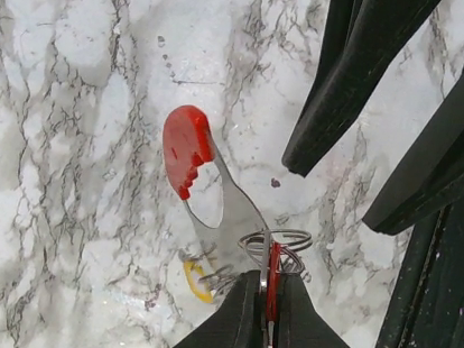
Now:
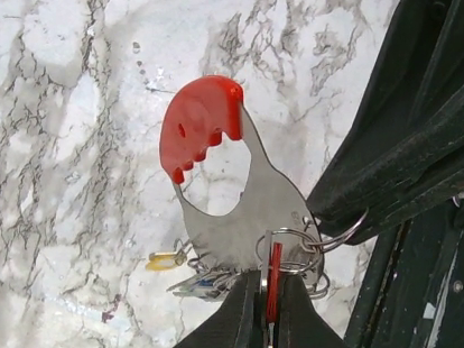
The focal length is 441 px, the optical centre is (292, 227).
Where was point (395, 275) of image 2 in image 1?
[437, 255]
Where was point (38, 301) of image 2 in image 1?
[86, 292]
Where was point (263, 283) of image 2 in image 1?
on the gripper
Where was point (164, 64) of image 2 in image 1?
[189, 55]
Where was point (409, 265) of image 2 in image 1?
[453, 244]
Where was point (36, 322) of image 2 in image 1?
[86, 312]
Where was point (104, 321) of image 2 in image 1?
[147, 309]
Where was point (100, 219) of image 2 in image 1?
[137, 213]
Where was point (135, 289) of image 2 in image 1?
[173, 278]
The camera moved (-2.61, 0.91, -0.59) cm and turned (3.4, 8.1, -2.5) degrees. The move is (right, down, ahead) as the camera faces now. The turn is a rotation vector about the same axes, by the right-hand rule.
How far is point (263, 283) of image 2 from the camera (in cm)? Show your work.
In image 1: it moves with the camera, so can't triangulate
Estimated depth: about 12.8 cm
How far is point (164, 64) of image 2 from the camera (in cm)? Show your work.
In image 1: (189, 55)
Lens distortion: small
Corrected for the turn = (189, 55) rotated by (-3.4, -8.1, 2.5) degrees = (131, 72)
Disparity in x = 131 - 164 = -33 px
Pixels from centre = 131 - 292 = -161 px
Depth = (focal length * move right - pixels from centre * move ahead) / disparity = (441 * (-2.61) - (-161) * (-0.59)) / (-33) = (-1151.01 - 94.99) / (-33) = -1246 / (-33) = 37.8 cm
